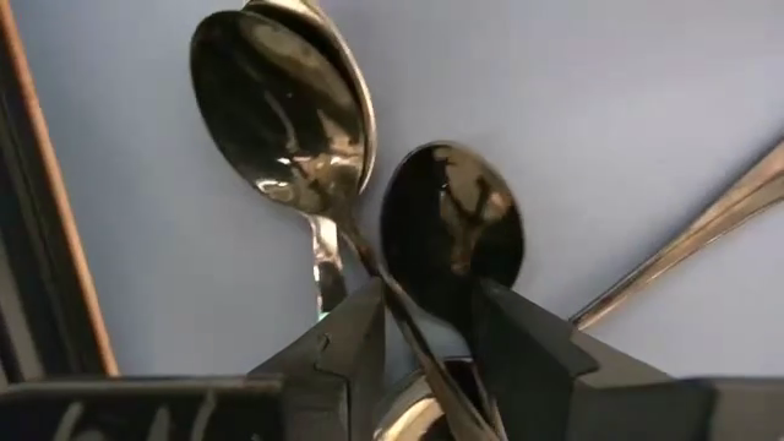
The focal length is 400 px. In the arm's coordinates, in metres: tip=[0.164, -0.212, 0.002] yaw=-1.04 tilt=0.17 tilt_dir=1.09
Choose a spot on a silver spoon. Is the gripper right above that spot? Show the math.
Silver spoon: at (289, 141)
Where the gripper would land: (432, 292)
Error right in the picture ≈ -0.039 m
Error up in the picture ≈ 0.042 m
Picture right, in the arm's axes = (cos(yaw), sin(yaw)) = (cos(-1.04), sin(-1.04)) = (0.506, -0.862)
Picture up, in the arm's axes = (-sin(yaw), cos(yaw)) = (0.862, 0.506)
Move = error right · picture right + error up · picture up = -0.039 · (0.506, -0.862) + 0.042 · (0.862, 0.506) = (0.016, 0.055) m
Goal = tip + move = (0.164, -0.212) + (0.016, 0.055) = (0.180, -0.157) m
Distance to move = √(0.016² + 0.055²) = 0.057 m
Lined up (within 0.02 m)? 0.057 ≥ 0.02, so no
